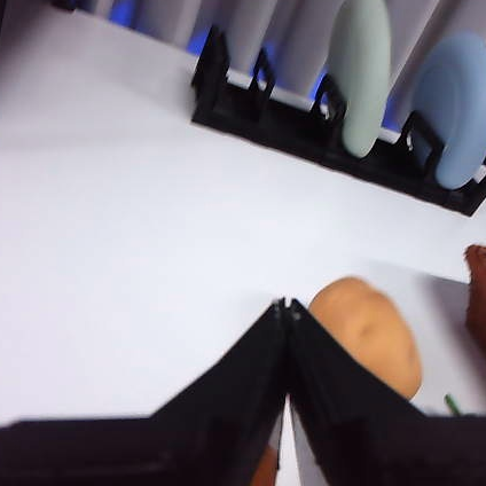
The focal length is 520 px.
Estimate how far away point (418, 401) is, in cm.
37.6
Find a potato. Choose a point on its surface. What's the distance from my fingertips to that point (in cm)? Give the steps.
Where the fingertips would meet: pixel (285, 316), depth ≈ 13.3 cm
Potato: pixel (369, 331), depth ≈ 31.7 cm
Ahead = object depth - fingertip depth = 31.7 - 13.3 = 18.4 cm
Right of the fingertips ≈ 5.1 cm
Down from the fingertips ≈ 4.6 cm
Total distance = sqrt(ahead^2 + right^2 + down^2) = sqrt(18.4^2 + 5.1^2 + 4.6^2) = 19.6 cm
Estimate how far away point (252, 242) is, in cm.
44.5
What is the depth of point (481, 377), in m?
0.43
